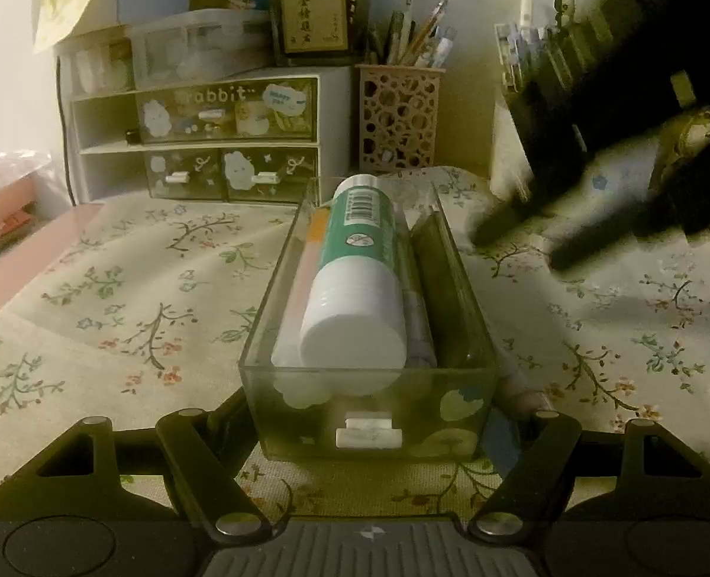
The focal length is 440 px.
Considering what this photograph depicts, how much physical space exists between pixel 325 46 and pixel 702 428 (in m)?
0.36

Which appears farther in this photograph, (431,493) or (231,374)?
(231,374)

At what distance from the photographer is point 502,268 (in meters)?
0.25

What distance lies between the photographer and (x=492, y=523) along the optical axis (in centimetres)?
5.9

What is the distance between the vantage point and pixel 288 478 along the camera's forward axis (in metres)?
0.13

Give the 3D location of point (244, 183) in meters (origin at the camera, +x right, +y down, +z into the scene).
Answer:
(-0.081, -0.076, 0.310)

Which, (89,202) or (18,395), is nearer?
(18,395)

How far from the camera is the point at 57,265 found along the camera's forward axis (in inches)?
9.71

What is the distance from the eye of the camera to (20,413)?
144 mm

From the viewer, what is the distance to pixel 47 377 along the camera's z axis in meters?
0.16

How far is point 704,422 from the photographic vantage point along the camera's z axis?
138 millimetres

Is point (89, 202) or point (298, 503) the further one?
point (89, 202)

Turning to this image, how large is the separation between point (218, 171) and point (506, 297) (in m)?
0.22

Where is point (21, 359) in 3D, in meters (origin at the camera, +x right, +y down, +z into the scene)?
(-0.167, 0.035, 0.171)

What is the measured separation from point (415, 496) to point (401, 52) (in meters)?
0.34

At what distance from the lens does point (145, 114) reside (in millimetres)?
290

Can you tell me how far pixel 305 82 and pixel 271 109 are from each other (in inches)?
1.18
